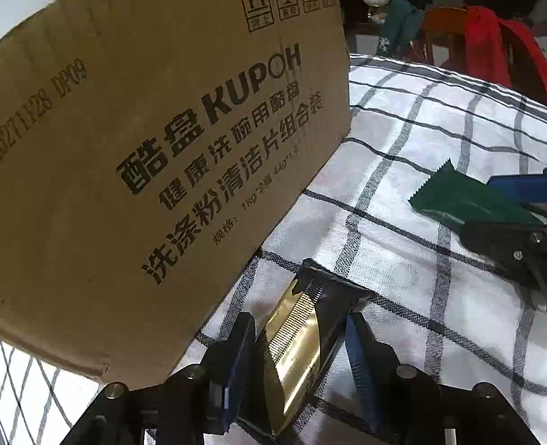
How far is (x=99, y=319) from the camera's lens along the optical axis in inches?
3.14

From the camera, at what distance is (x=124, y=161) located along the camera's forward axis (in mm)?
74

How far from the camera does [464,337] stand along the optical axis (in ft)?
0.33

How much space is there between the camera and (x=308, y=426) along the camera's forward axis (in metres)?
0.09

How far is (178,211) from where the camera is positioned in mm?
100

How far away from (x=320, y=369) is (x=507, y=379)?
0.304 ft

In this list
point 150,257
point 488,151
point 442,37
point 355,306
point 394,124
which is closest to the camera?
point 150,257

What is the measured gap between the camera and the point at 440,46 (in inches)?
16.39

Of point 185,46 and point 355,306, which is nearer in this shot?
point 185,46

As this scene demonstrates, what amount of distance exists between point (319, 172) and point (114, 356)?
6.52 inches

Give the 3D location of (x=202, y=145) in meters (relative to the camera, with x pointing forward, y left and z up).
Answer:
(0.098, 0.027, 0.029)

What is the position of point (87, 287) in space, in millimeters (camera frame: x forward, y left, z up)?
(74, 61, -19)

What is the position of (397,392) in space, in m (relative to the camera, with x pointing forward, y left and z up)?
(0.064, -0.036, -0.049)

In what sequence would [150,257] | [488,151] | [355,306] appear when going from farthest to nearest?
[488,151] → [355,306] → [150,257]

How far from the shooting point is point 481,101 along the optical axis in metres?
0.22

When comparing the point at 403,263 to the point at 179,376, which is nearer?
the point at 179,376

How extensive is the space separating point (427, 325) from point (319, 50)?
0.508ft

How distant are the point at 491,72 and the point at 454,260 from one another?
1.826 feet

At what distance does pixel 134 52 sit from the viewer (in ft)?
0.20

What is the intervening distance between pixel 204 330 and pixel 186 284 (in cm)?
3.6

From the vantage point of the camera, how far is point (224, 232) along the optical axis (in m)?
0.13

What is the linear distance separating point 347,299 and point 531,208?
0.15 m

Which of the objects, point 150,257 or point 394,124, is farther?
point 394,124
